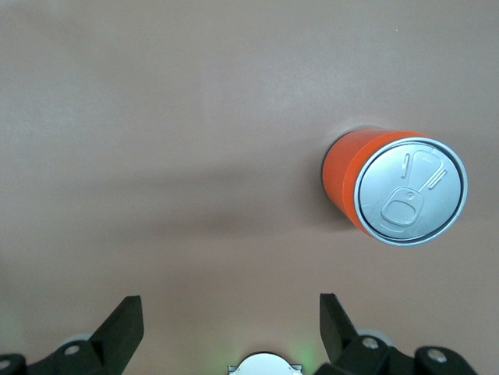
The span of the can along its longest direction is 242 mm.
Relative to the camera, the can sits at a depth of 442 mm.
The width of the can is 163 mm.
